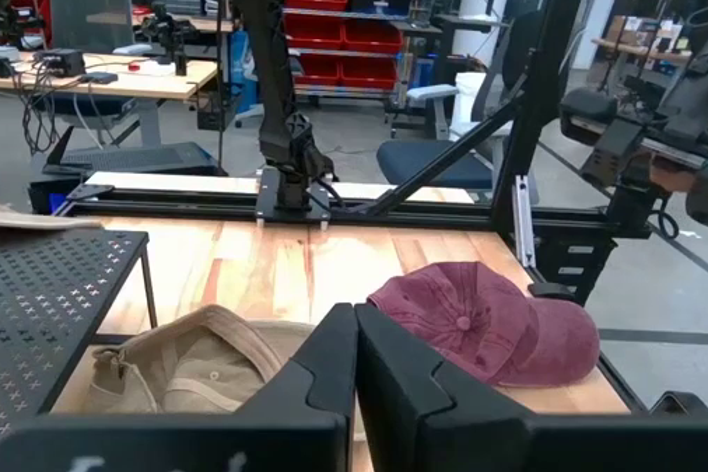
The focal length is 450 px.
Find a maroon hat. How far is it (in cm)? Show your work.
Pixel: (518, 341)
Endpoints: (387, 282), (590, 368)
Apparent size = sqrt((590 - 387)^2 + (368 - 282)^2) = 220 px
Actual size ≈ 24.4 cm
Depth = focal length * actual size / apparent size = 450 * 24.4 / 220 = 49.9 cm
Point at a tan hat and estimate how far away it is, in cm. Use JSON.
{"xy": [197, 363], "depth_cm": 45.9}
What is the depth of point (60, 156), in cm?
139.6
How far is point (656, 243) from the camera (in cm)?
284.2
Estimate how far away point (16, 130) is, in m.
3.566
